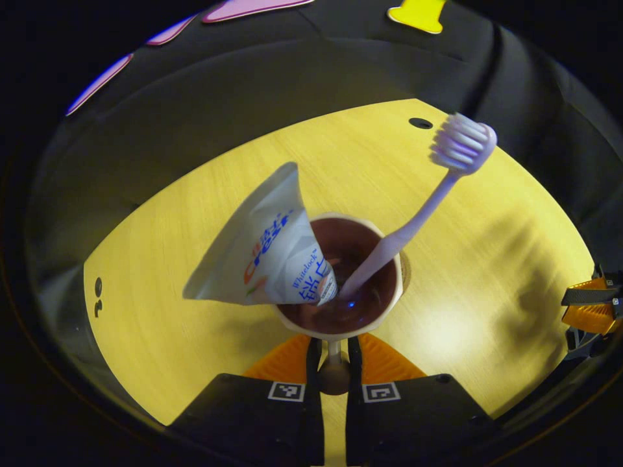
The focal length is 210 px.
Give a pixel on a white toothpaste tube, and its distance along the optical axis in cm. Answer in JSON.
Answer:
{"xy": [266, 250], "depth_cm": 6.4}

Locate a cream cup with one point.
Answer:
(378,305)

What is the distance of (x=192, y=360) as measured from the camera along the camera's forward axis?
7.08 inches

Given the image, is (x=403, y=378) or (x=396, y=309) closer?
(x=403, y=378)

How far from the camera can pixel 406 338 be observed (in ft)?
0.543

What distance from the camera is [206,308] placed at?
0.706 ft

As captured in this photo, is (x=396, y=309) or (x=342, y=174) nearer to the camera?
(x=396, y=309)

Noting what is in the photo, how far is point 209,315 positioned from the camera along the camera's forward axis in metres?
0.210

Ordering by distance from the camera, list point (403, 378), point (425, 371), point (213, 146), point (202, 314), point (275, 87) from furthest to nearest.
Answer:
point (213, 146) → point (275, 87) → point (202, 314) → point (425, 371) → point (403, 378)

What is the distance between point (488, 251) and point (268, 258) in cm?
26.7

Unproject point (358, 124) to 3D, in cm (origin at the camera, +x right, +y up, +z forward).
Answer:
(8.6, 24.5, 35.1)

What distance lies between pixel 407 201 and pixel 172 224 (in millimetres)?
364

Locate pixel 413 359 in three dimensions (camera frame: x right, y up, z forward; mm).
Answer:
(96, -143, 153)

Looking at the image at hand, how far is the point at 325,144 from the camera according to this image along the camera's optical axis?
32.9 cm

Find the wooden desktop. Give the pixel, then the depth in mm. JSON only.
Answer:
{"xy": [493, 272], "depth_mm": 176}

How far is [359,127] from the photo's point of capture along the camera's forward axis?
13.62 inches

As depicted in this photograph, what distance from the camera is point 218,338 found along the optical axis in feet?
0.639

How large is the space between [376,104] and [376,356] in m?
0.539

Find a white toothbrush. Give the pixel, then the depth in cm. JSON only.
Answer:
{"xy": [413, 226], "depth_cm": 8.9}

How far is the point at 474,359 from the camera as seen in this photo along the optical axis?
0.131 m

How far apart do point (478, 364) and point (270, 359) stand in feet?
0.732
